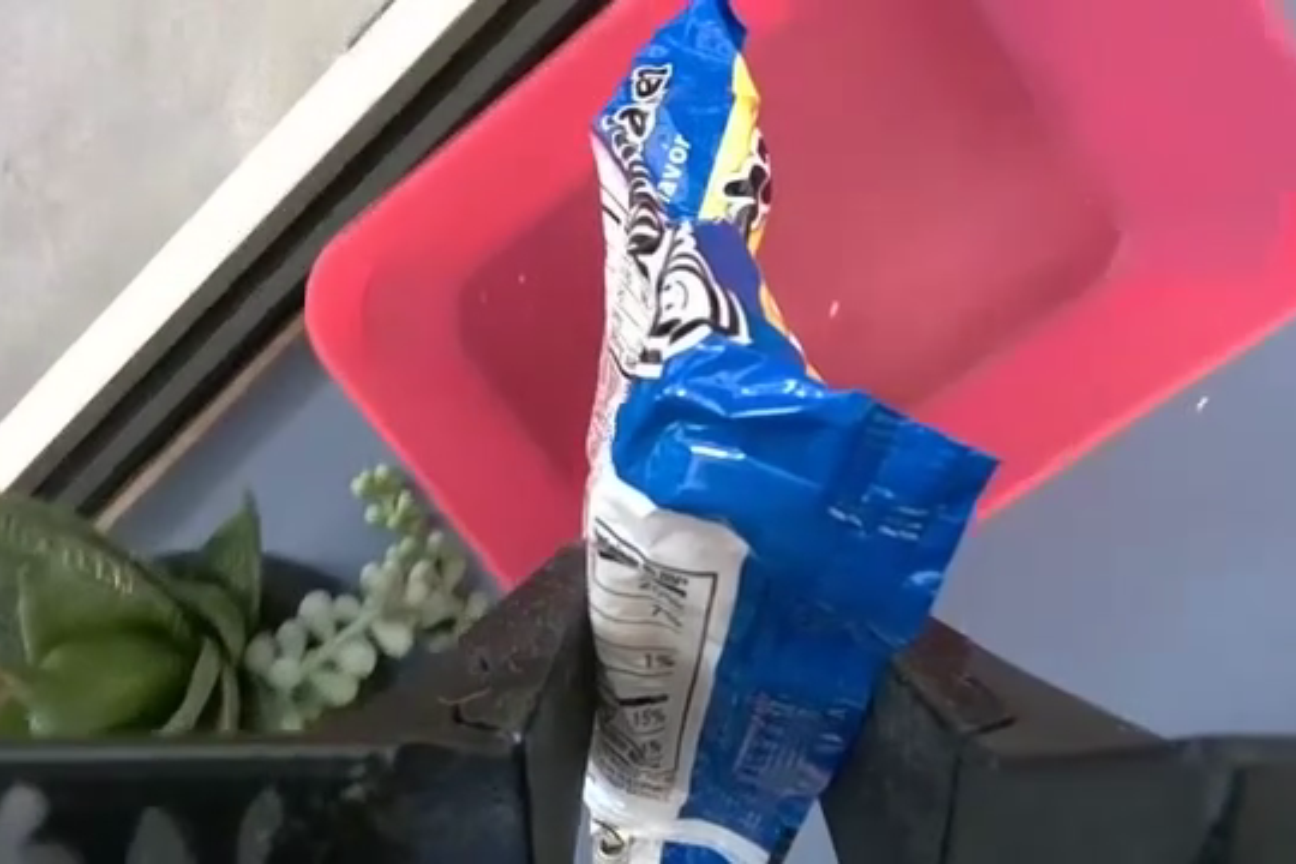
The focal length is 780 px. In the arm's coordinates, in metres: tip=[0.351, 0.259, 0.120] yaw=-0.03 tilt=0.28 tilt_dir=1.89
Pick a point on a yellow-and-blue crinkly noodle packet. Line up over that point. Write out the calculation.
Yellow-and-blue crinkly noodle packet: at (738, 490)
Going straight down, the gripper lands at: (690, 574)
Offset right in the picture ≈ 0.004 m
Offset up in the picture ≈ 0.018 m
Picture right, in the arm's axes = (cos(yaw), sin(yaw)) = (cos(-0.03), sin(-0.03)) = (1.000, -0.030)
Picture up, in the arm's axes = (-sin(yaw), cos(yaw)) = (0.030, 1.000)
Move = offset right * picture right + offset up * picture up = 0.004 * (1.000, -0.030) + 0.018 * (0.030, 1.000) = (0.005, 0.018) m
New position = tip + move = (0.351, 0.259) + (0.005, 0.018) = (0.356, 0.277) m
Distance to move = sqrt(0.005^2 + 0.018^2) = 0.019 m
Already lined up (within 0.02 m)? 0.019 < 0.02, so yes
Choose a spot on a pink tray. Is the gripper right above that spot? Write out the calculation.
Pink tray: at (1093, 217)
Going straight down, the gripper lands at: (690, 574)
Offset right in the picture ≈ 0.104 m
Offset up in the picture ≈ 0.069 m
Picture right, in the arm's axes = (cos(yaw), sin(yaw)) = (cos(-0.03), sin(-0.03)) = (1.000, -0.030)
Picture up, in the arm's axes = (-sin(yaw), cos(yaw)) = (0.030, 1.000)
Move = offset right * picture right + offset up * picture up = 0.104 * (1.000, -0.030) + 0.069 * (0.030, 1.000) = (0.106, 0.066) m
New position = tip + move = (0.351, 0.259) + (0.106, 0.066) = (0.457, 0.325) m
Distance to move = sqrt(0.106^2 + 0.066^2) = 0.125 m
Lined up (within 0.02 m)? 0.125 >= 0.02, so no
